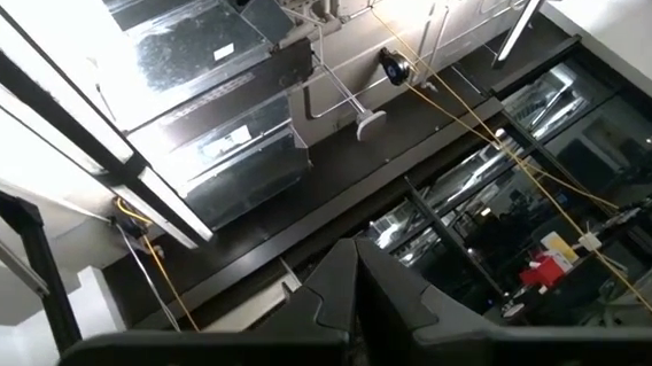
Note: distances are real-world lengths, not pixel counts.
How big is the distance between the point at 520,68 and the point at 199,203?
11.779 ft

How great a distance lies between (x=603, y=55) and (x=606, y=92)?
0.389 m

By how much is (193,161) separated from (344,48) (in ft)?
4.912

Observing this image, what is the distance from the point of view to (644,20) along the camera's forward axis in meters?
3.628

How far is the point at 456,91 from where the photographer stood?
3.994 meters

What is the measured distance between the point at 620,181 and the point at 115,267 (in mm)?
4976

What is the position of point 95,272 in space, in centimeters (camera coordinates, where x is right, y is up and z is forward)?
(-214.4, -83.4, 339.4)

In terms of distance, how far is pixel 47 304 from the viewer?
71.7 cm

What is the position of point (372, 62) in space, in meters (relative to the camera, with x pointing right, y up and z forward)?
(0.422, 1.096, 3.418)

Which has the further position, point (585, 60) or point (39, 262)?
point (585, 60)

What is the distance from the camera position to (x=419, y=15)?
10.378 feet

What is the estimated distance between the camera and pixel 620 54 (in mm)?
3738

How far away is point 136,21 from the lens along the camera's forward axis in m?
1.439

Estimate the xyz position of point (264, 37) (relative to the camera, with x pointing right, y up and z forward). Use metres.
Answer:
(-0.322, 0.762, 1.954)

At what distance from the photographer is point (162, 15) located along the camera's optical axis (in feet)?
4.866

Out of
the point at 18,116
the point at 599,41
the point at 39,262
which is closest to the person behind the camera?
the point at 39,262

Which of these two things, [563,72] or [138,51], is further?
[563,72]

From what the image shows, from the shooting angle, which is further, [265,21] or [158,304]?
[158,304]

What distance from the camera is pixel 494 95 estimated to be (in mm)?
3953

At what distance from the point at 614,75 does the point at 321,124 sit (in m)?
3.157

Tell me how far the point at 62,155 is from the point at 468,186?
3350mm

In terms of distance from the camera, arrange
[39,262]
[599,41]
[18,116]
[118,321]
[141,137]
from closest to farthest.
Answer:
1. [39,262]
2. [18,116]
3. [141,137]
4. [118,321]
5. [599,41]

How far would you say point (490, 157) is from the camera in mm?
3813
